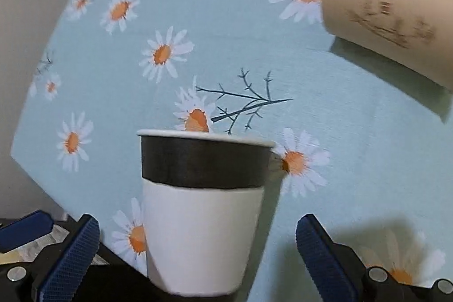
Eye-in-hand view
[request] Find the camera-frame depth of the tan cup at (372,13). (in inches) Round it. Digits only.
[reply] 4
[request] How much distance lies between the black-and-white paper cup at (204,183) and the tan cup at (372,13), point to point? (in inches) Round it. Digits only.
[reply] 5
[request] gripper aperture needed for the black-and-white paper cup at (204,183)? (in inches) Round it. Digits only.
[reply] 2
